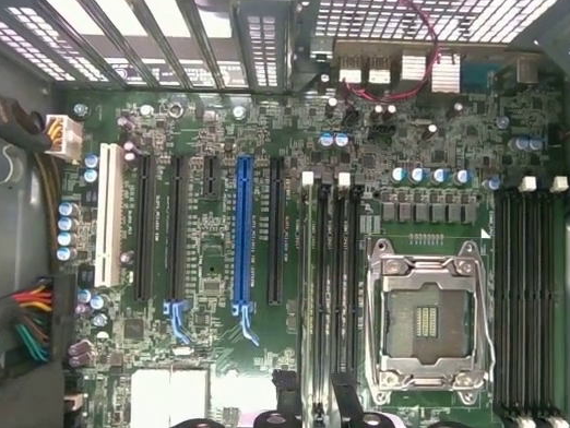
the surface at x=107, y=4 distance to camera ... 183 millimetres.
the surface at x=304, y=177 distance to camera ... 257 millimetres.
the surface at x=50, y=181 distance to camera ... 267 millimetres.
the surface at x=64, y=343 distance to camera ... 256 millimetres.
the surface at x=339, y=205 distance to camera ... 272 millimetres.
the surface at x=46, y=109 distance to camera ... 271 millimetres.
